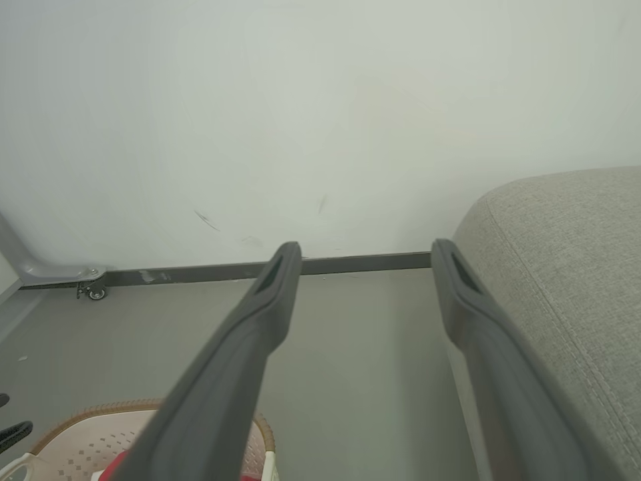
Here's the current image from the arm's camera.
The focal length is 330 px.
Question: Give me the range from the camera to the spot at pixel (77,182). Use cm. Return JSON.
Answer: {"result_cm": 72.9}

Question: Point to a wall, then give the depth in cm. Return JSON.
Answer: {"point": [348, 100], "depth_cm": 58.0}

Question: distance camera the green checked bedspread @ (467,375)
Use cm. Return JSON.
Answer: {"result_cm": null}

